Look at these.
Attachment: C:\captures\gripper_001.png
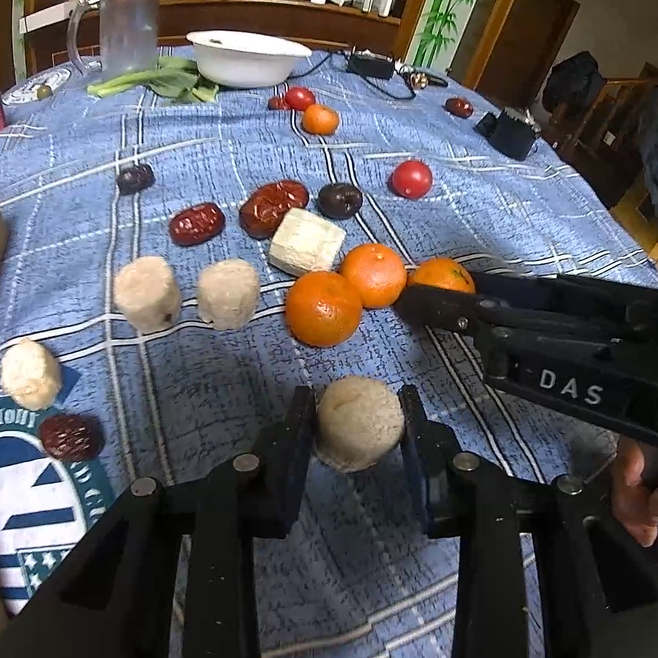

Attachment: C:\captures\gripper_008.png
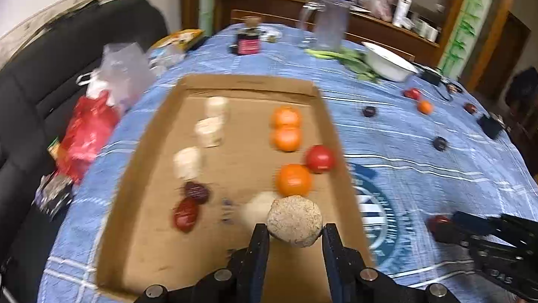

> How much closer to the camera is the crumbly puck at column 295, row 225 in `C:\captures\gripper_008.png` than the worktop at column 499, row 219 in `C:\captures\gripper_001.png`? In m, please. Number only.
0.148
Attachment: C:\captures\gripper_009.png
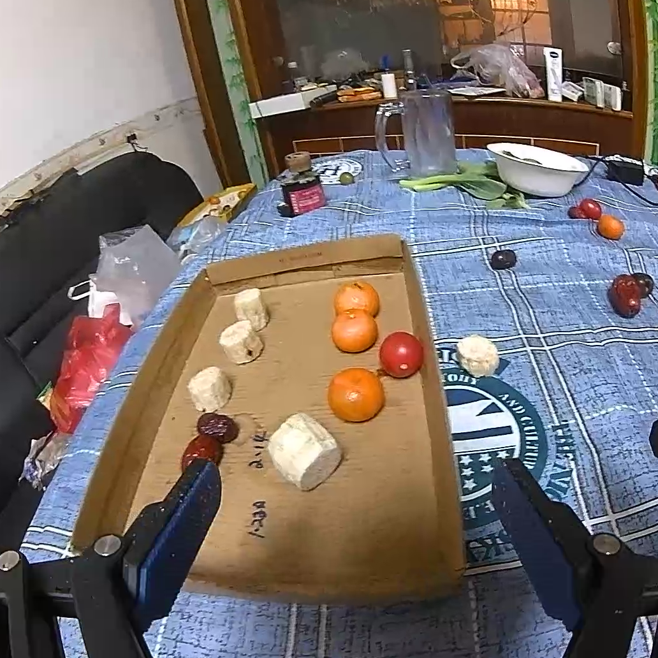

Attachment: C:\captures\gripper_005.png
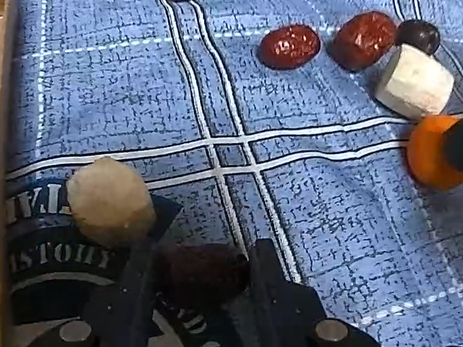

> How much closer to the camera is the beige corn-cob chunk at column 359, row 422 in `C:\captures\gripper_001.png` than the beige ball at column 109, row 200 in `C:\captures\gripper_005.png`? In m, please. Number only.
0.033
